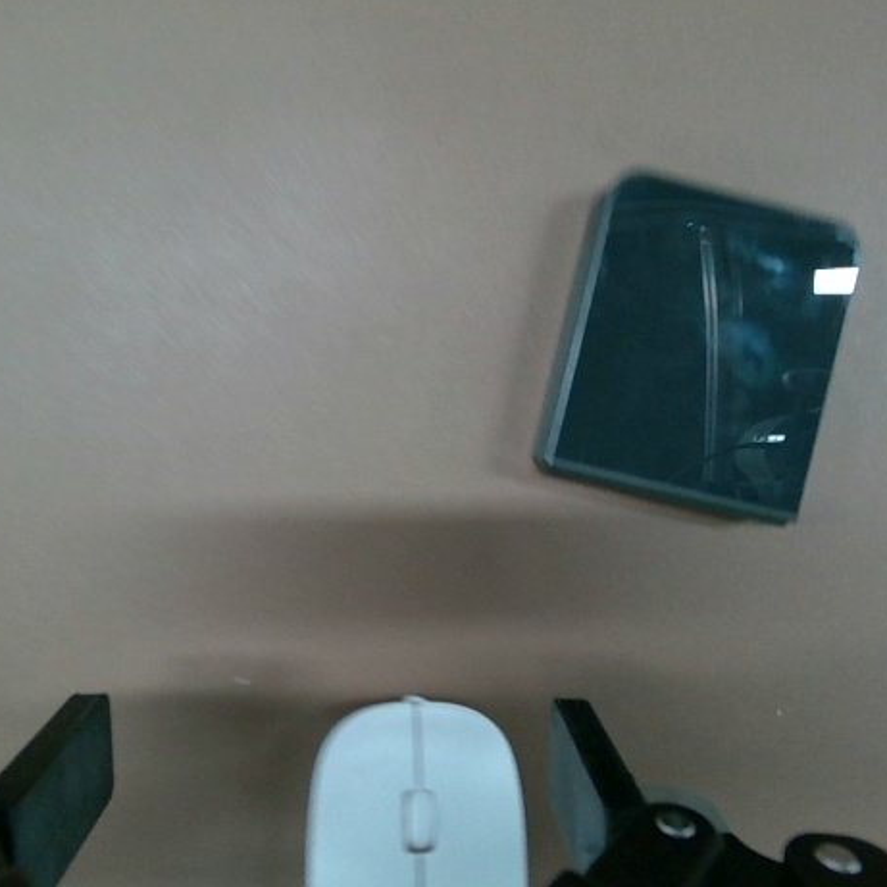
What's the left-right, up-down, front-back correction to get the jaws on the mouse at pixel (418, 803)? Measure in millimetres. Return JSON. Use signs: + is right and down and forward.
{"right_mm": 20, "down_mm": 34, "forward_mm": 21}
